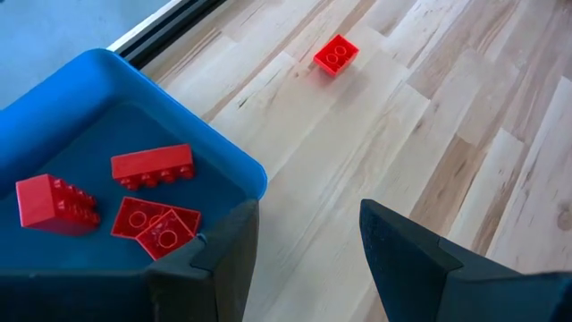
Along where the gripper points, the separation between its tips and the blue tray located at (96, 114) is 17.8 centimetres.
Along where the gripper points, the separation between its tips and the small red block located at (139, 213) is 11.2 centimetres.
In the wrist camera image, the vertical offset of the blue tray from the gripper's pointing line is 0.6 centimetres up.
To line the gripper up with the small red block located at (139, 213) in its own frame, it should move 13.2 centimetres to the left and 6.4 centimetres down.
